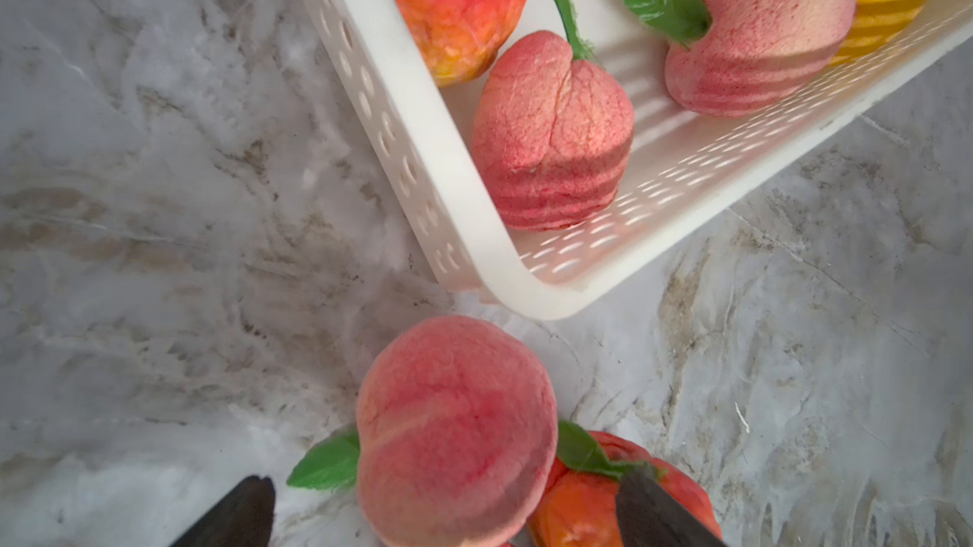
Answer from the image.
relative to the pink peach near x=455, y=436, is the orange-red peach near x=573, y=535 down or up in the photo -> down
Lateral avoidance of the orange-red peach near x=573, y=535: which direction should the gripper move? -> left
